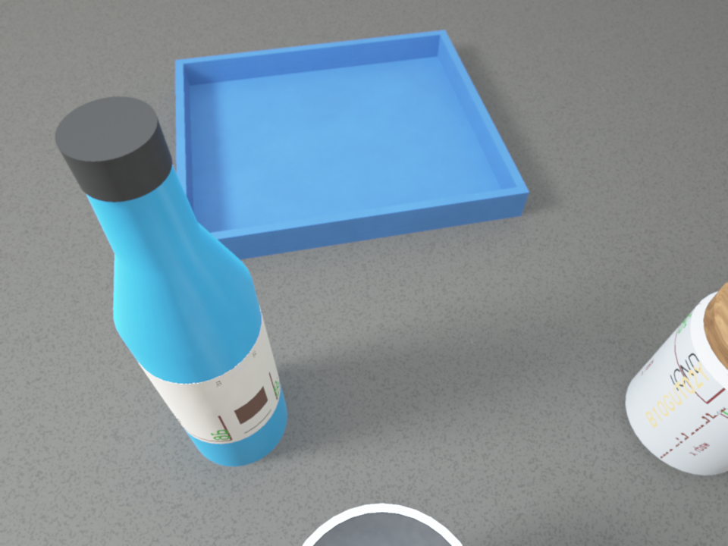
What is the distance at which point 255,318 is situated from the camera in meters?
0.25

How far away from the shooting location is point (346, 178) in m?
0.48

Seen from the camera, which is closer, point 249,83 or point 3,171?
point 3,171

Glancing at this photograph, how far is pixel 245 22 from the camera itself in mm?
629

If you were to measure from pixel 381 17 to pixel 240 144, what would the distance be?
0.25 metres

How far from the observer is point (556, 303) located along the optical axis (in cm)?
41.0

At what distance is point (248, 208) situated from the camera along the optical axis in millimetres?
460

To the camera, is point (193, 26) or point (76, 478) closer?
point (76, 478)

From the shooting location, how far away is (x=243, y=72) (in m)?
0.56

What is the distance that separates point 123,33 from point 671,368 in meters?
0.61

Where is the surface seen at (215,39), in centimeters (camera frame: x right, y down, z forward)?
(-16.0, -25.2, 61.0)

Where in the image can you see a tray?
[338,144]

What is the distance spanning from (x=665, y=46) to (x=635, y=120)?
0.14m

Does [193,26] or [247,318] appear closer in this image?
[247,318]

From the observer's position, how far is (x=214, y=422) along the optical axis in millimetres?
284

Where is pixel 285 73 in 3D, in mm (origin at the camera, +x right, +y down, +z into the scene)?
(-79, -200, 567)

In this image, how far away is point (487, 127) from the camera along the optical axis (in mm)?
483

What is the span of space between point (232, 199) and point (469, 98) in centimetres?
23.2
